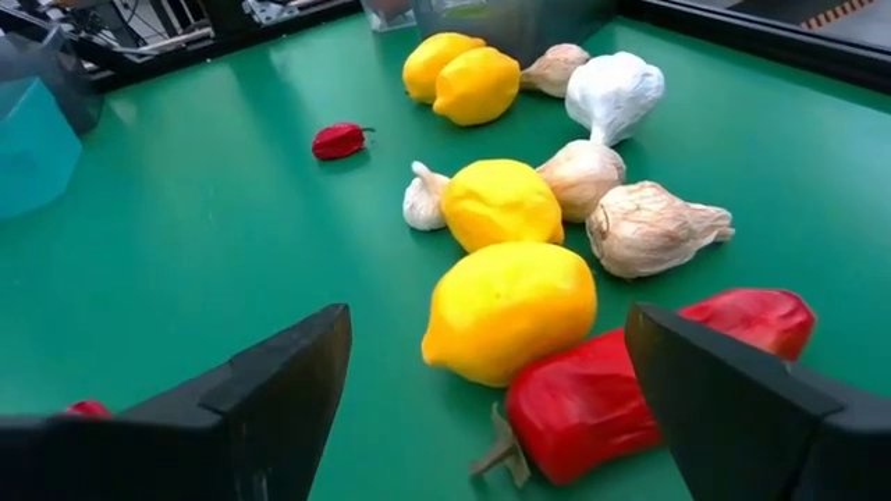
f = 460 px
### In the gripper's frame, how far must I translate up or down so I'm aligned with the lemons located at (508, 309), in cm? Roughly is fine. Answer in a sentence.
You'd move 2 centimeters down.

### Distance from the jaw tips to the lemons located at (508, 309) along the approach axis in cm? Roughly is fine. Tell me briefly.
Approx. 5 centimeters.

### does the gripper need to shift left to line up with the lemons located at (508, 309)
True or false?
false

